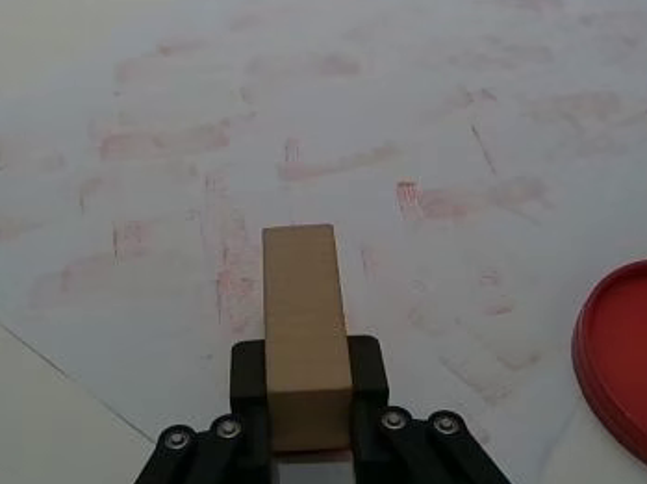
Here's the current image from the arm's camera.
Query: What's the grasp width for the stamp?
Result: 1.8 centimetres
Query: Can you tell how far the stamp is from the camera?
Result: 16.9 centimetres
